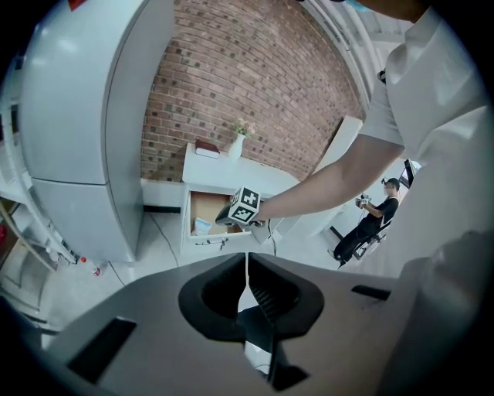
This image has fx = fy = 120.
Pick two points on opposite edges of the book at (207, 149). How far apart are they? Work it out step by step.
Physical span ≈ 19.0 cm
Edge pixels: (194, 145), (219, 153)
Apparent span = √((219 - 194)² + (153 - 145)²) = 26 px
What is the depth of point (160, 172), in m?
1.017
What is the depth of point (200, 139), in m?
0.997
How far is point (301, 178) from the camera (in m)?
2.060
